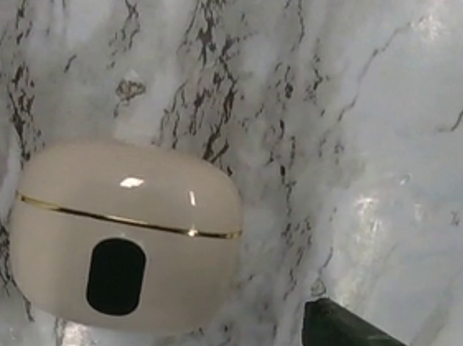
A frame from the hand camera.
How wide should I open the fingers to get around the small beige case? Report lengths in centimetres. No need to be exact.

Edge to edge, the small beige case spans 5 cm.

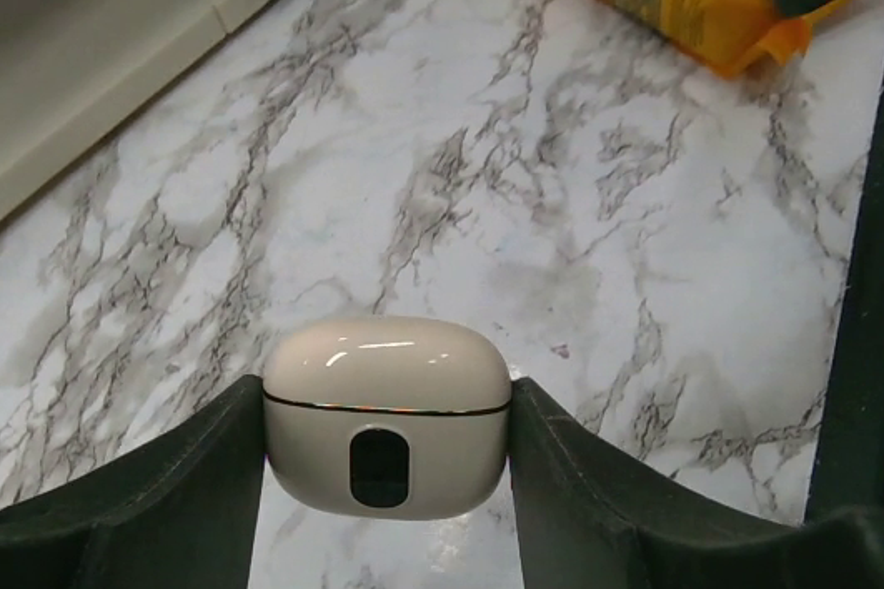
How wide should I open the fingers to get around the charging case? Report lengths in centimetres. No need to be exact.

Edge to edge, the charging case spans 5 cm.

